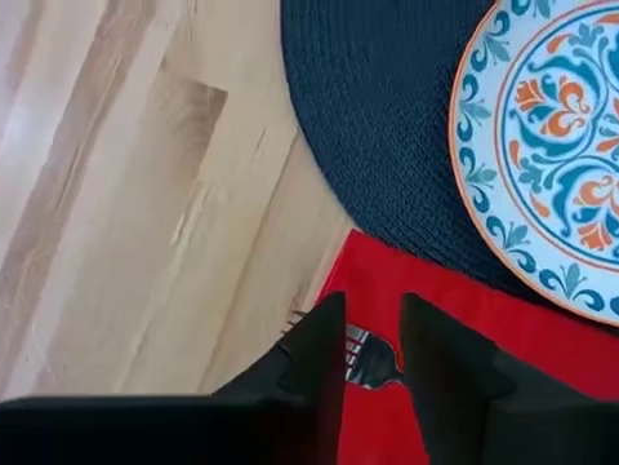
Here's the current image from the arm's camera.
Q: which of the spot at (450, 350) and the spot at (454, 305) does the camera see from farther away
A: spot at (454, 305)
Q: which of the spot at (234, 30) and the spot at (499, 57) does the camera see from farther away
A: spot at (234, 30)
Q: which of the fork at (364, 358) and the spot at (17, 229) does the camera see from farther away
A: spot at (17, 229)
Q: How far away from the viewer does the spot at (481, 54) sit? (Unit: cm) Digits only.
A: 21.9
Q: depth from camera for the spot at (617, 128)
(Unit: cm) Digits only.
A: 21.7
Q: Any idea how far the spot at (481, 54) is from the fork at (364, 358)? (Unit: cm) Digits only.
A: 17.5
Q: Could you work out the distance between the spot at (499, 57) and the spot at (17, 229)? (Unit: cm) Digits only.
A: 29.5
